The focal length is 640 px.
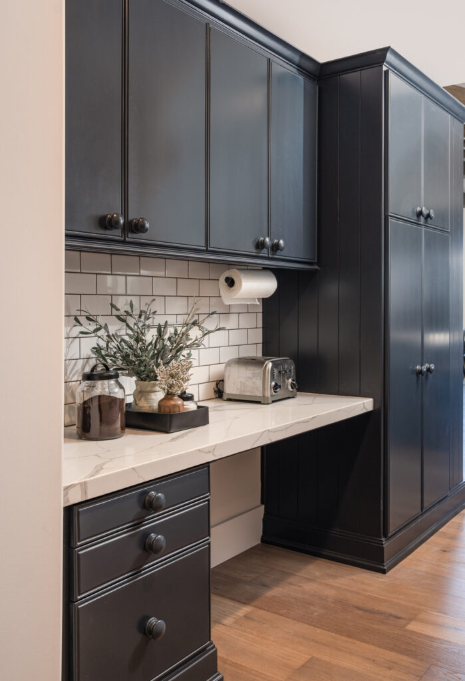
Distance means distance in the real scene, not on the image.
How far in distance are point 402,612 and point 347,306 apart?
55.0 inches

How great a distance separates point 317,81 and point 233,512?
7.25 ft

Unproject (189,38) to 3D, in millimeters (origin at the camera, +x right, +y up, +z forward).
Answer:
(-158, 1103, 2326)

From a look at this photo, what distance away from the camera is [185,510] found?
1970 millimetres

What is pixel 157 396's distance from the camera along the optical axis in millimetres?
2332

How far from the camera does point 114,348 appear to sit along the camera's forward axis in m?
2.37

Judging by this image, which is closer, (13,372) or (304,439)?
(13,372)

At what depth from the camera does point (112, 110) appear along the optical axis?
6.63 feet

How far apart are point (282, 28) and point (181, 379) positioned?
6.46 ft

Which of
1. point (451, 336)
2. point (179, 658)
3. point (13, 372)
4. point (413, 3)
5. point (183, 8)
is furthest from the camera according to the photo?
point (451, 336)

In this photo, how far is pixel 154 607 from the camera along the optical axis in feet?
6.07

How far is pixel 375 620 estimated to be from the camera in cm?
257

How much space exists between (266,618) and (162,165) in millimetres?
1828

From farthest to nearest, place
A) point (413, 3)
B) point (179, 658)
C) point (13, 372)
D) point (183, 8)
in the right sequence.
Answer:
point (413, 3) → point (183, 8) → point (179, 658) → point (13, 372)

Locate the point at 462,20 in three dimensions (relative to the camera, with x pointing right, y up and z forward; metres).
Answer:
(1.18, 1.64, 3.25)

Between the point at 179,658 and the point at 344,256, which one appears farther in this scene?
the point at 344,256

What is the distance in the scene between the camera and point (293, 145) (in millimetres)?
2963

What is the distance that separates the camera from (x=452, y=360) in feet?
12.8

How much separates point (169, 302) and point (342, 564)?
156 cm

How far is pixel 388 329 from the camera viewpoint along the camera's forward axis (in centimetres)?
304

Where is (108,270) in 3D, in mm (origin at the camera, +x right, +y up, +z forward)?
(-484, 273, 2475)

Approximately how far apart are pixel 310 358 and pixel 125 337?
1.09 meters

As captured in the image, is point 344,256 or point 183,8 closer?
point 183,8
